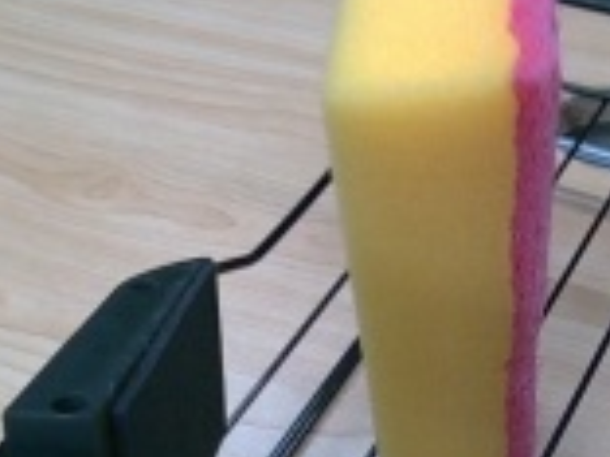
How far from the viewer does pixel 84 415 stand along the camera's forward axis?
0.069m

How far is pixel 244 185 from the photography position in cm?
32.2

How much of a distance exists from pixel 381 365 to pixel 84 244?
0.196 m

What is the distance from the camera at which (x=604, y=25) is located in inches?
14.11

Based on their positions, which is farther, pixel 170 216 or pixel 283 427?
pixel 170 216

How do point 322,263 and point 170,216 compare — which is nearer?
point 322,263

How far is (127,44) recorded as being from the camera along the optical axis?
0.409 meters

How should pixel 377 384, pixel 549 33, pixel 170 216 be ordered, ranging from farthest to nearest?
pixel 170 216 → pixel 377 384 → pixel 549 33

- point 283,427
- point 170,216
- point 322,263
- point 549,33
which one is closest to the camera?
point 549,33

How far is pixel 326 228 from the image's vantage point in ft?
0.982

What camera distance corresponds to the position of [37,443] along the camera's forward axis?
70mm

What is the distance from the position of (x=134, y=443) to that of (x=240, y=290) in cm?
21.3

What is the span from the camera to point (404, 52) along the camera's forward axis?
109 mm

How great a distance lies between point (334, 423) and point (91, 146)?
0.173 meters

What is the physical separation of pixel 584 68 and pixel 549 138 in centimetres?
25.1

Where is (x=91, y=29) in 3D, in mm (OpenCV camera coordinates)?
(-99, -93, 423)

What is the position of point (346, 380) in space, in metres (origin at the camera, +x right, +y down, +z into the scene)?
(0.013, 0.045, 0.250)

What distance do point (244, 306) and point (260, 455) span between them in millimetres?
58

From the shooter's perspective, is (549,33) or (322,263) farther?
(322,263)

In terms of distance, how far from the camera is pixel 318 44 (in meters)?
0.384

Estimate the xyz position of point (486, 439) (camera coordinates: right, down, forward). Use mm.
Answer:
(34, 39, 153)

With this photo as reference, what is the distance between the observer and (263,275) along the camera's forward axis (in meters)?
0.288

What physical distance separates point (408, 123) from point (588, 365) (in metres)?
0.157
